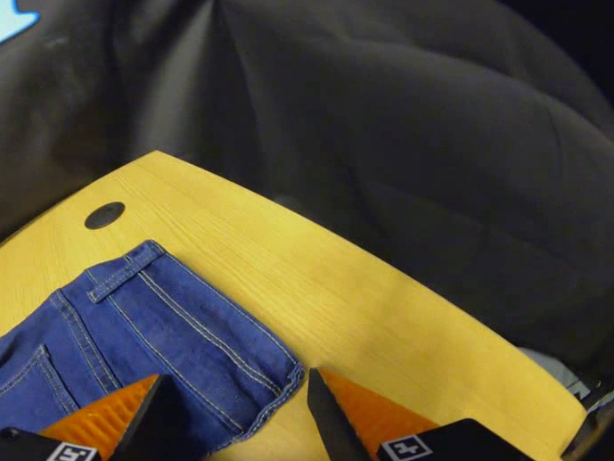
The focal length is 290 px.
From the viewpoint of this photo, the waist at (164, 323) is 16.2 centimetres away.
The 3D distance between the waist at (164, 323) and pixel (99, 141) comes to 37.8 centimetres.
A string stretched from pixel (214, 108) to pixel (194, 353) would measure 49.2 centimetres.
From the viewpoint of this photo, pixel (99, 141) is 34.4 centimetres away.
